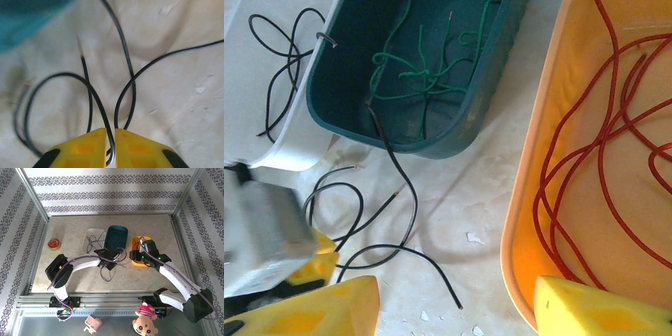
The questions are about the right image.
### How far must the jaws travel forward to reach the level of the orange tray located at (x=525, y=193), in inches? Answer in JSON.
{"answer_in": 3.4}

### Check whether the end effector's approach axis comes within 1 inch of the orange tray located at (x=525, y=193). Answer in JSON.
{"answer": false}

